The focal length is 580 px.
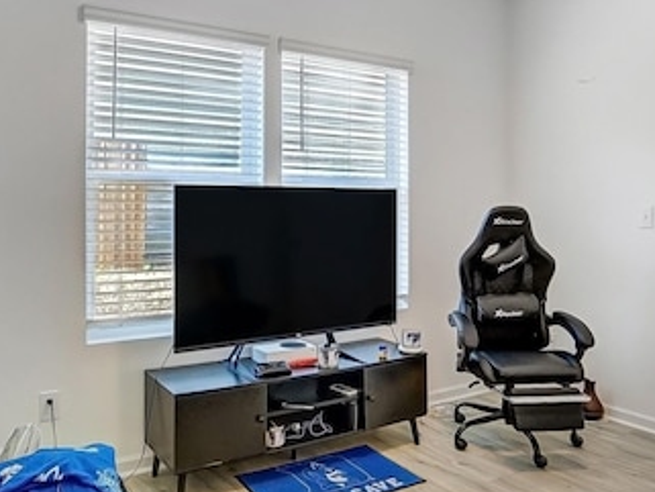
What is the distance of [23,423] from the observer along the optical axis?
2562mm

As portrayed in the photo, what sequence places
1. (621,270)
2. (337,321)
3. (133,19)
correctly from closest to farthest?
1. (133,19)
2. (337,321)
3. (621,270)

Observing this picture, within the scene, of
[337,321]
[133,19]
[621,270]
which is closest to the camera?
[133,19]

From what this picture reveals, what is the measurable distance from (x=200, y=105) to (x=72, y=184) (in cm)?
78

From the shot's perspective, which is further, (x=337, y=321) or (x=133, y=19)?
(x=337, y=321)

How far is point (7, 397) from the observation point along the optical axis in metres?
2.53

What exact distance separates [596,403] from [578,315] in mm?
598

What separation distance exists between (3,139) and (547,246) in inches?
139

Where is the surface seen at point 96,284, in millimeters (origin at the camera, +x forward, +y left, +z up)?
(2744, 1120, -182)

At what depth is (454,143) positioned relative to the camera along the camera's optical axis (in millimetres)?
4092

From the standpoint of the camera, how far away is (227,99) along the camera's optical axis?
3.07m

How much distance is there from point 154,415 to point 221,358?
487 mm

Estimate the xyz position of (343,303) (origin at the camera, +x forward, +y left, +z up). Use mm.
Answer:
(3269, -78, -308)

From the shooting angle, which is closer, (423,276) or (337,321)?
(337,321)

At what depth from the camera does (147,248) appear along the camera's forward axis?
2.87m

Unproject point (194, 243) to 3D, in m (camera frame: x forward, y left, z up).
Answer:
(2.74, 0.64, 0.02)

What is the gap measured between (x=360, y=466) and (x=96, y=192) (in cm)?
190

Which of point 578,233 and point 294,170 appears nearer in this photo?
point 294,170

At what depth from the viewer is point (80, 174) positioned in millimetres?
2645

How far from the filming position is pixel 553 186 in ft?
13.7

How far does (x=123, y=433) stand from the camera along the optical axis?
283 centimetres

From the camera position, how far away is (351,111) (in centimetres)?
359

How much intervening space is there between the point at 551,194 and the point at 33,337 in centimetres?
342
